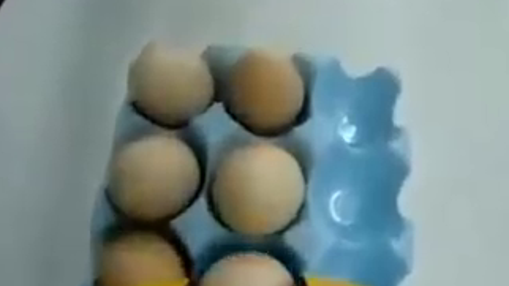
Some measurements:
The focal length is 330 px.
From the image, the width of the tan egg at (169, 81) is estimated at 4 centimeters.
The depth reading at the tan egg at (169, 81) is 15 centimeters.
